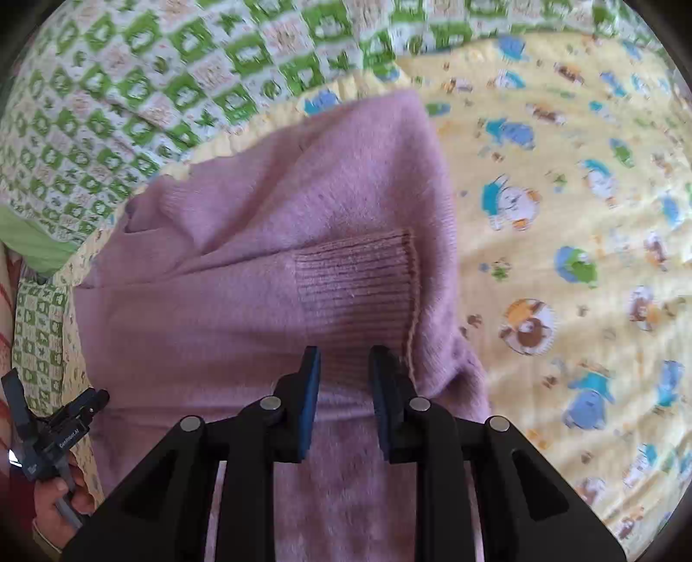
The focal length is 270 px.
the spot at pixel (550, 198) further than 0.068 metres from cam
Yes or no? Yes.
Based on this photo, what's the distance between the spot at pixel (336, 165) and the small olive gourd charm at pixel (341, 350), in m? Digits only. Small olive gourd charm not found.
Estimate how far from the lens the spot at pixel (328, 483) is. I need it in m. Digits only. 0.109
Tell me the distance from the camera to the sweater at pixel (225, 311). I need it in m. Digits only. 0.134
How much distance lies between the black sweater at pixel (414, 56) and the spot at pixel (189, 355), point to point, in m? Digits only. No black sweater in view.
